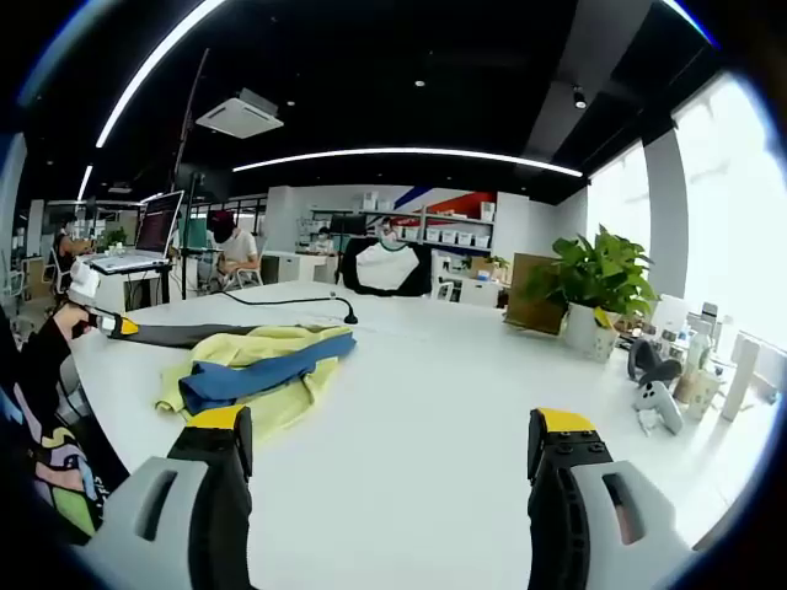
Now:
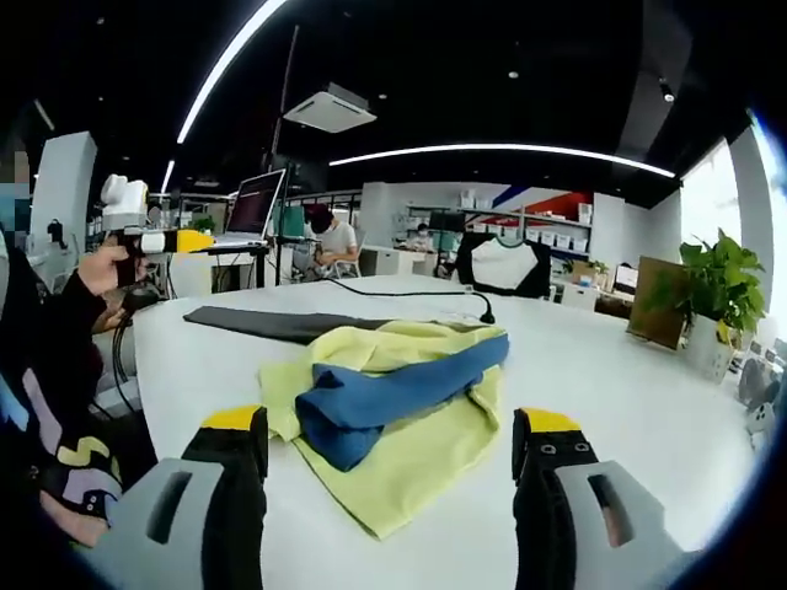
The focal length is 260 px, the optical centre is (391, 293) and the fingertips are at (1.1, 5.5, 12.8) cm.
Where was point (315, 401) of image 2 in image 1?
[188, 382]
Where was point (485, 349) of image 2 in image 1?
[327, 345]
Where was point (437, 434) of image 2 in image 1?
[271, 405]
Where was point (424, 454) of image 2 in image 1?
[259, 417]
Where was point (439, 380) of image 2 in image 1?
[280, 369]
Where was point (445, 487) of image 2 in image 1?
[264, 438]
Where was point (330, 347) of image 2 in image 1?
[208, 349]
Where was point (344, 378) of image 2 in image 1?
[207, 368]
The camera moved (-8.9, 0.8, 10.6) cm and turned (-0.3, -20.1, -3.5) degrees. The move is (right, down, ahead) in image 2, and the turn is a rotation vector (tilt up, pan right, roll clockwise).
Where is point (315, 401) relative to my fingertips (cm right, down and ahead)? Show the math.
Same point in image 1: (188, 382)
Lens distortion: too large to triangulate
Estimated depth ≈ 16.9 cm
Right of the camera ≈ -5.4 cm
Down from the camera ≈ 7.7 cm
Offset = (right, down, depth) − fingertips = (-5.4, 7.7, 16.9) − (1.1, 5.5, 12.8) = (-6.5, 2.2, 4.1) cm
Between the fingers? no
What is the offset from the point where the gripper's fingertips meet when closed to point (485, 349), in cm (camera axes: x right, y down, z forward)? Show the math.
Same point in image 1: (327, 345)
Lens distortion: too large to triangulate
Estimated depth ≈ 31.8 cm
Right of the camera ≈ 12.3 cm
Down from the camera ≈ 7.3 cm
Offset = (right, down, depth) − fingertips = (12.3, 7.3, 31.8) − (1.1, 5.5, 12.8) = (11.2, 1.8, 19.0) cm
Between the fingers? no
